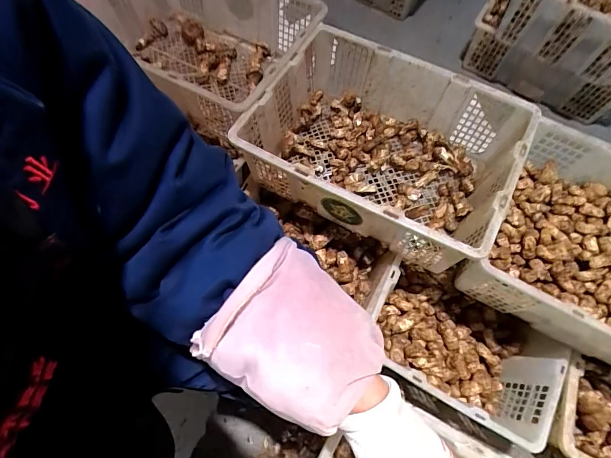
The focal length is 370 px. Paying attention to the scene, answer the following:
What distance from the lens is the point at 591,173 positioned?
71.5 centimetres

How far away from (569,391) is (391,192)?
0.486m

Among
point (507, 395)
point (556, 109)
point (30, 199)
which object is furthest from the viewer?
point (556, 109)

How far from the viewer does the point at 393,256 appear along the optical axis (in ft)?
2.430

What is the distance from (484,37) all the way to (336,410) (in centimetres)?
110.9

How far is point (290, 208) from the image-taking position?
0.813 meters

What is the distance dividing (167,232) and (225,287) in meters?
0.058

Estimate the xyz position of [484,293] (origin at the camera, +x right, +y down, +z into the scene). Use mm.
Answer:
(324, 117, 668)

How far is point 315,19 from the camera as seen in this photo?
0.703 m

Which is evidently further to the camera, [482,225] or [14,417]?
[482,225]

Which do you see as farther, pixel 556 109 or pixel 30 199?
pixel 556 109

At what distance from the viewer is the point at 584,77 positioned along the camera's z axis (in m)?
0.946

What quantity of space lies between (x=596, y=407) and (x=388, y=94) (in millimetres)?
719

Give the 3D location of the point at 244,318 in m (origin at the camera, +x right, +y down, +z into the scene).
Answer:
(-0.045, 0.067, 0.274)

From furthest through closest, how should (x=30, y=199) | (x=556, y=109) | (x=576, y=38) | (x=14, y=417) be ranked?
(x=556, y=109), (x=576, y=38), (x=14, y=417), (x=30, y=199)

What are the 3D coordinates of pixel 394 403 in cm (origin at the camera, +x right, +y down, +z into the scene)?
(6.5, 12.8, 27.0)

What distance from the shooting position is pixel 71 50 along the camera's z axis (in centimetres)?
19.0

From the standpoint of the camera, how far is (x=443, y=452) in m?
0.272

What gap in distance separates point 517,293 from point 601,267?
18.5cm

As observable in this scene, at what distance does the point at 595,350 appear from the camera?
0.650 meters

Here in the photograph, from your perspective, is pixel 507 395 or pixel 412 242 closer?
pixel 412 242

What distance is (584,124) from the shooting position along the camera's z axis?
43.43 inches

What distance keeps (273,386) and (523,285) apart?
18.53 inches
